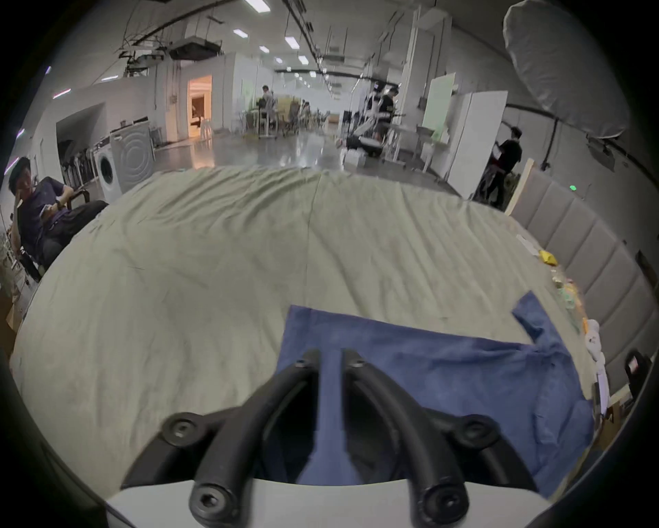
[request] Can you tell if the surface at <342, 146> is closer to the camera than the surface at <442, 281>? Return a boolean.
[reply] False
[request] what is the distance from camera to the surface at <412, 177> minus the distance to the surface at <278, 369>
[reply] 2.59 m farther.
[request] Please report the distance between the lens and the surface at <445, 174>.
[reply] Around 2.85 m.
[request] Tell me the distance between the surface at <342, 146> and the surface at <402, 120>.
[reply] Roughly 2.19 m in a straight line.
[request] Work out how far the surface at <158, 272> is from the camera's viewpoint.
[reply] Maybe 0.25 m.
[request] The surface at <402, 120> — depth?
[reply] I'd say 4.03 m.
